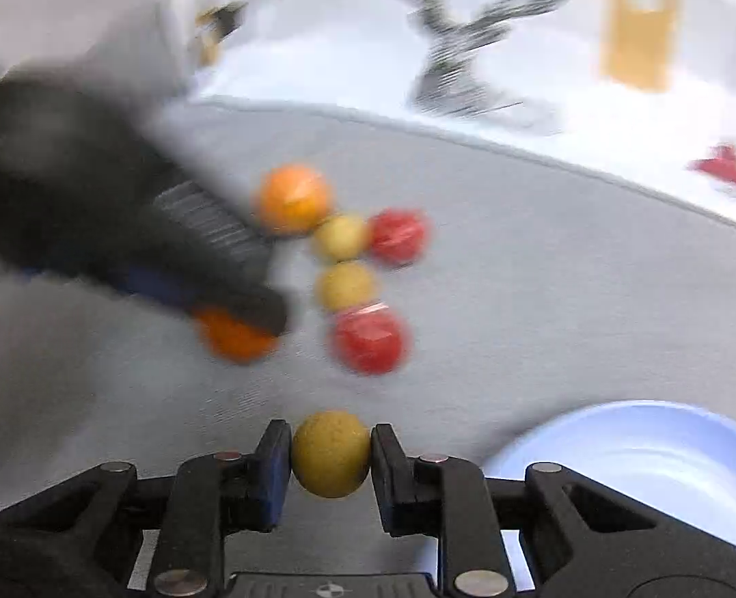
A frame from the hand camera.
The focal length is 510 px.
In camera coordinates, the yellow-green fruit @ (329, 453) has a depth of 126 mm.
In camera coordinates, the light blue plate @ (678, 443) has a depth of 198 mm.
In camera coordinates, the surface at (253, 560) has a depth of 183 mm.
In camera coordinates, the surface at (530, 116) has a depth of 382 mm.
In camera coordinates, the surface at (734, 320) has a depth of 256 mm.
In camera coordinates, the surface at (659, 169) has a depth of 348 mm.
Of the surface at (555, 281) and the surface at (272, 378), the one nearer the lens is the surface at (272, 378).
